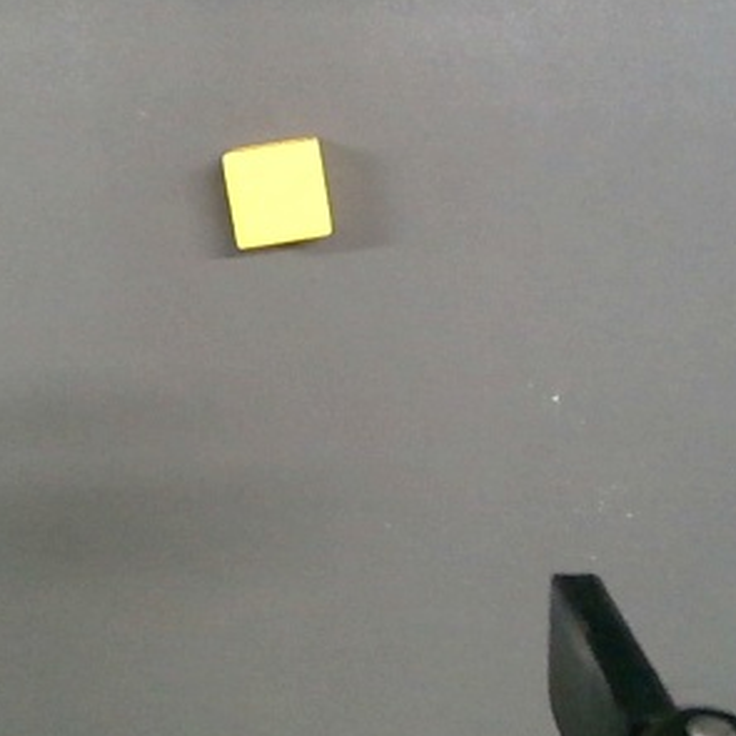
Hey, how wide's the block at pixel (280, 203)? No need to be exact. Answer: Around 5 centimeters, I'd say.
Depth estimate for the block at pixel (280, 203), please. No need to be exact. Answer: Looks like 50 centimeters.
